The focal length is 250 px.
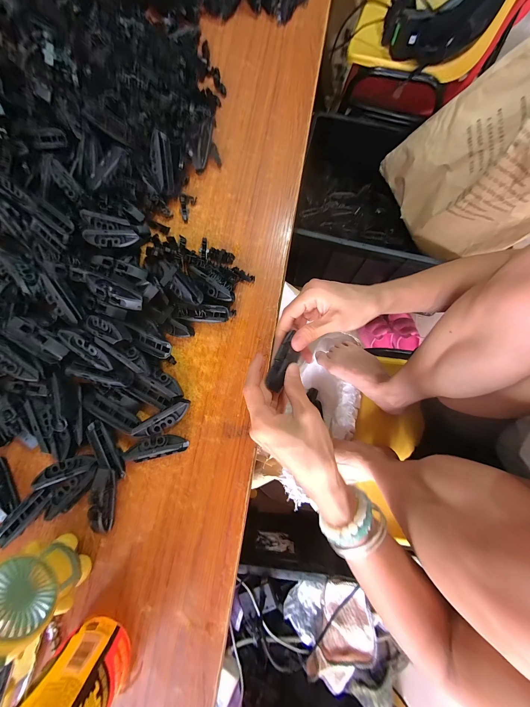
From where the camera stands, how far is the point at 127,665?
25.4 centimetres

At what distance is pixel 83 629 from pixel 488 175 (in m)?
0.958

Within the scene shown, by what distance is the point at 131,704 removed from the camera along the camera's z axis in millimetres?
252

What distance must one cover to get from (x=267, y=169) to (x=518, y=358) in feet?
1.252

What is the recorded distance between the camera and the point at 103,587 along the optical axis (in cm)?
27.2

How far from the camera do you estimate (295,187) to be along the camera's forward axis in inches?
14.50

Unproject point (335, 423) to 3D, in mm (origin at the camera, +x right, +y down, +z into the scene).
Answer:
(145, 144, 512)

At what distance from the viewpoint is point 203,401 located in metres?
0.310

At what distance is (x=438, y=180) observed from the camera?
2.103 ft

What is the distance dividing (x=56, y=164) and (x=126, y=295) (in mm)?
224

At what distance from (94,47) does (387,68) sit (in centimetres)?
73.0

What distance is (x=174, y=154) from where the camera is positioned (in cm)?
35.3

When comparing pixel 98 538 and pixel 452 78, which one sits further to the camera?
pixel 452 78

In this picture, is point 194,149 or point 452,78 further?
point 452,78

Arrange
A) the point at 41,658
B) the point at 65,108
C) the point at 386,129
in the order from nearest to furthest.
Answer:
the point at 41,658 → the point at 65,108 → the point at 386,129

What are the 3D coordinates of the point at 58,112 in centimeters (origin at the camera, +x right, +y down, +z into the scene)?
(-28.3, -32.9, 34.2)

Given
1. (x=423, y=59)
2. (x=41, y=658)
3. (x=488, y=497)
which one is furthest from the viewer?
(x=423, y=59)

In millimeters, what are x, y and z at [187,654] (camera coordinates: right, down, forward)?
(-80, 313, 261)

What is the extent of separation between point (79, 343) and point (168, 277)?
12.4cm

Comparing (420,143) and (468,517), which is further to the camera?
(420,143)

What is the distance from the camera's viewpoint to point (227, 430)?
302mm

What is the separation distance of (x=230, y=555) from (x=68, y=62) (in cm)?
63.9

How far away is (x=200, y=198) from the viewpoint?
367 mm
